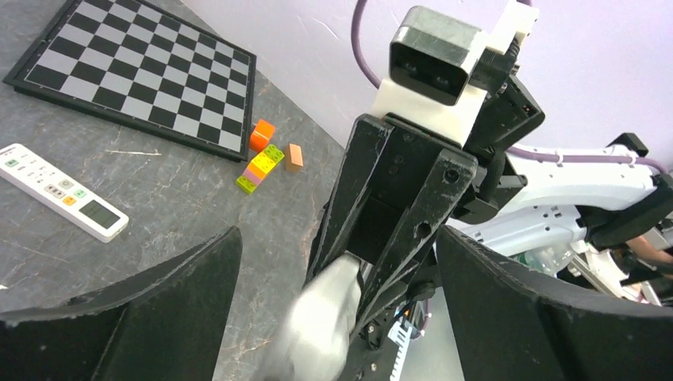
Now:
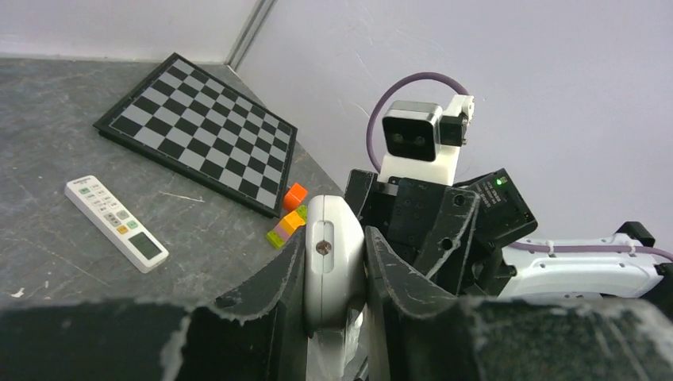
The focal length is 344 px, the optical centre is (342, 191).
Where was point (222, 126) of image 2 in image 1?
[167, 64]
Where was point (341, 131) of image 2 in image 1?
[305, 54]
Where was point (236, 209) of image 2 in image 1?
[199, 157]
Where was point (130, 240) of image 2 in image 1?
[81, 210]
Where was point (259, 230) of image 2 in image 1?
[228, 177]
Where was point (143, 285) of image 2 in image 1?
[107, 255]
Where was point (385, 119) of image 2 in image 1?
moved
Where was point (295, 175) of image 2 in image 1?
[260, 110]
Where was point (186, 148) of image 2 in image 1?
[128, 95]
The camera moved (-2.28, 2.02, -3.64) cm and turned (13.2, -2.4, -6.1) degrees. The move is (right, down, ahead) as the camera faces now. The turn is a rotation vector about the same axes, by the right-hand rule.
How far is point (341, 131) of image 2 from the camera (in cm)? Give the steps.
Match in image 1: (305, 54)
Lens distortion: small
Without the rotation = (305, 54) rotated by (-13.2, 2.4, 6.1) degrees = (331, 137)
Parallax in x = 331 - 341 = -10 px
Pixels from centre = 331 - 342 = -11 px
Depth = (focal length * move right - pixels from centre * move ahead) / parallax = (344 * (-2.28) - (-11) * (-3.64)) / (-10) = (-784.32 - 40.04) / (-10) = -824.36 / (-10) = 82.4 cm
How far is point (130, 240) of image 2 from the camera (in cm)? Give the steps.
Match in image 1: (81, 210)
Lens distortion: small
Without the rotation = (81, 210) rotated by (-13.2, 2.4, 6.1) degrees = (91, 262)
Parallax in x = 91 - 130 = -39 px
Pixels from centre = 91 - 342 = -251 px
Depth = (focal length * move right - pixels from centre * move ahead) / parallax = (344 * (-2.28) - (-251) * (-3.64)) / (-39) = (-784.32 - 913.64) / (-39) = -1697.96 / (-39) = 43.5 cm
